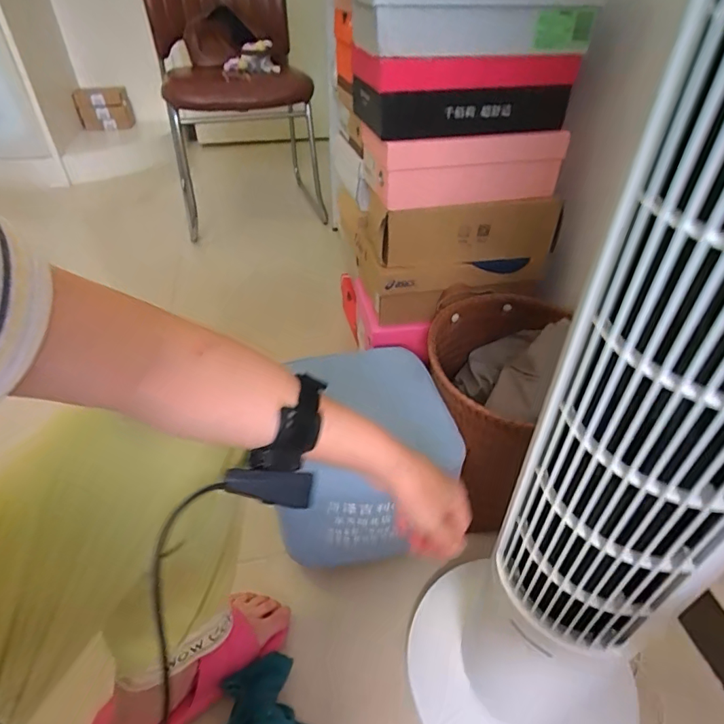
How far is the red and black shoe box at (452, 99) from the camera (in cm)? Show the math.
Edge pixels: (352, 93), (568, 100)
Physical size ≈ 32.7 cm
Apparent size = sqrt((568 - 352)^2 + (100 - 93)^2) = 216 px
Focal length ≈ 470 px
Depth = focal length * physical size / apparent size = 470 * 32.7 / 216 = 71.2 cm
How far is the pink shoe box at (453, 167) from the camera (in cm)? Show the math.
Edge pixels: (362, 162), (561, 167)
Physical size ≈ 32.9 cm
Apparent size = sqrt((561 - 362)^2 + (167 - 162)^2) = 199 px
Depth = focal length * physical size / apparent size = 470 * 32.9 / 199 = 77.7 cm
